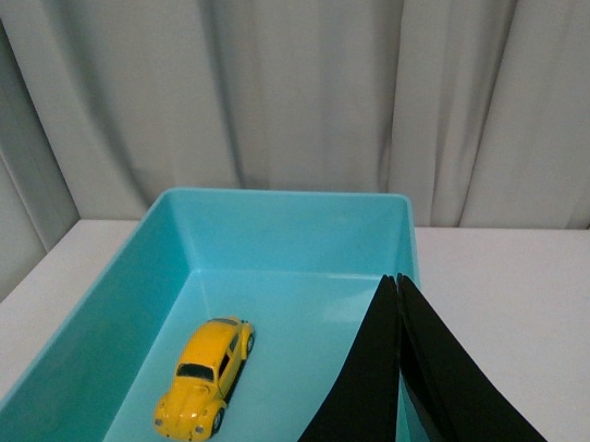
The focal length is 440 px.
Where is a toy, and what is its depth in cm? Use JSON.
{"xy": [189, 412], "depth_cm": 30.8}
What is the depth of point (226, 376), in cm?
34.0
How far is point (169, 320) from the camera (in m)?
0.414
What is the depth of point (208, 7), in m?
0.395
